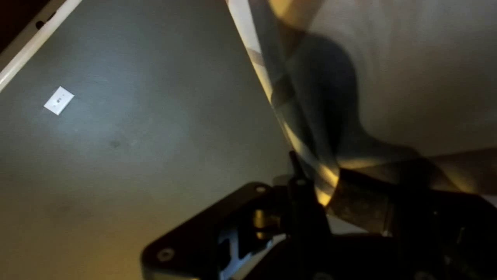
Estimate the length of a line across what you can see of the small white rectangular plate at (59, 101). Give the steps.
Physical size ≈ 12.2 cm
Edge pixels: (50, 111), (67, 90)
Size in pixels = √((67 − 50)² + (111 − 90)²) = 27 px
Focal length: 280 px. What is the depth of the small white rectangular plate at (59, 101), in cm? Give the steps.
Depth = focal length × physical size ÷ size in pixels = 280 × 12.2 ÷ 27 = 126.5 cm
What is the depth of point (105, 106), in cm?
138.8
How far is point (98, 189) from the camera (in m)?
1.38
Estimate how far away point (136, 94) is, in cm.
141.6
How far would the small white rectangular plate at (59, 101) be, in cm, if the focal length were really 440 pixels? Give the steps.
Depth = focal length × physical size ÷ size in pixels = 440 × 12.2 ÷ 27 = 198.8 cm
